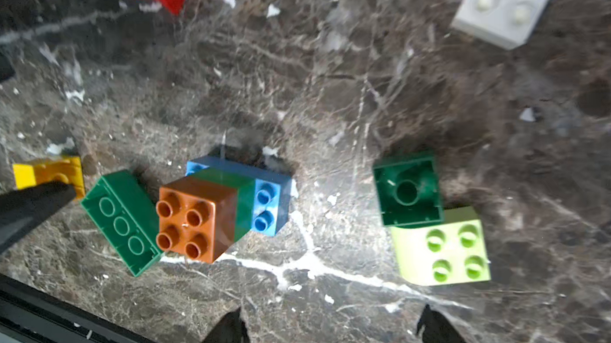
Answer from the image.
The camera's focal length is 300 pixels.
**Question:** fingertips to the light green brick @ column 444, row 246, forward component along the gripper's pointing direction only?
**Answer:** About 5.4 centimeters

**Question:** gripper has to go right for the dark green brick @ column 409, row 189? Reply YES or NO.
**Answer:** YES

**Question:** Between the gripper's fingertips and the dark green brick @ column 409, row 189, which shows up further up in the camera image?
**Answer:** The dark green brick @ column 409, row 189

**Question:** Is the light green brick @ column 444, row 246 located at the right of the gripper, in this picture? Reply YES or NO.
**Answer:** YES

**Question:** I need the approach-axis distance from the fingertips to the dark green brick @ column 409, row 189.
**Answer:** About 6.8 centimeters

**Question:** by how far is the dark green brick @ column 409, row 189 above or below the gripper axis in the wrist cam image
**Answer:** 0.3 centimeters up

